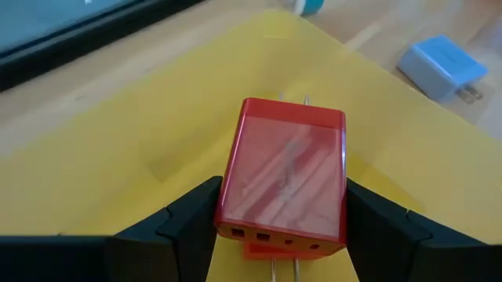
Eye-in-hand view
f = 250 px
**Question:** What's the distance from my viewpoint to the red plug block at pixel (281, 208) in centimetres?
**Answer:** 8.4

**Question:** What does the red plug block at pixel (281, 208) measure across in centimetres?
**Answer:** 4.2

